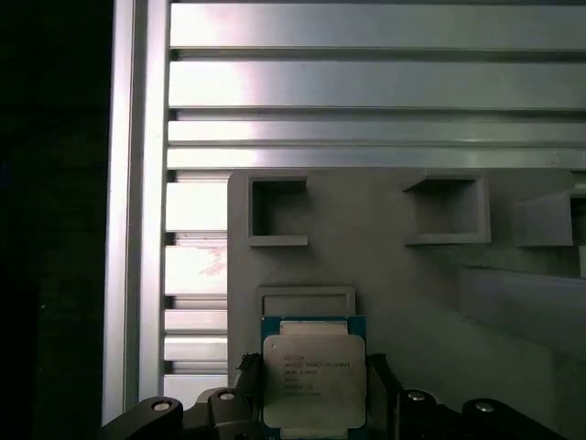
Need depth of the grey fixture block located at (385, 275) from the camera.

221 mm.

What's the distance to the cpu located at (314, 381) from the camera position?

149 mm.

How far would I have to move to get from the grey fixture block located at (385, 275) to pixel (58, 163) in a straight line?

1151 mm.

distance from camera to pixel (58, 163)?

1067 mm.

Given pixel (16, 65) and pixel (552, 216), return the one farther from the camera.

Pixel (16, 65).

